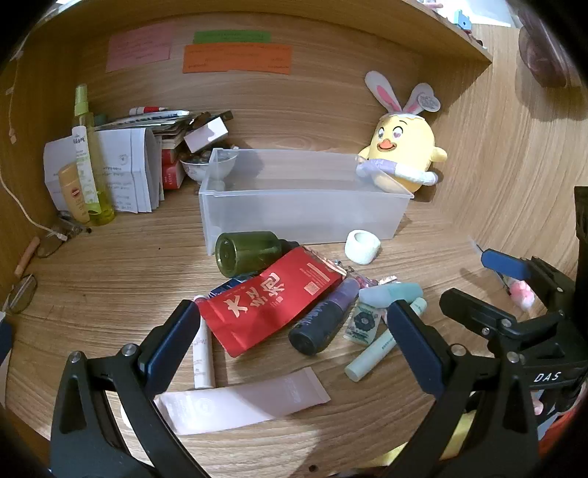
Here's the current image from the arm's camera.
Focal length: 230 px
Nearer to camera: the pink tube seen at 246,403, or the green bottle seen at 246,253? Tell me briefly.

The pink tube is closer to the camera.

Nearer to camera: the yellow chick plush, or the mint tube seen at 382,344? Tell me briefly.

The mint tube is closer to the camera.

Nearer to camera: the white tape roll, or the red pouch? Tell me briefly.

The red pouch is closer to the camera.

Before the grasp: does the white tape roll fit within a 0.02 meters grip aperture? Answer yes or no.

No

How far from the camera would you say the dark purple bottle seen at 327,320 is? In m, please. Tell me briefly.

0.165 meters, roughly.

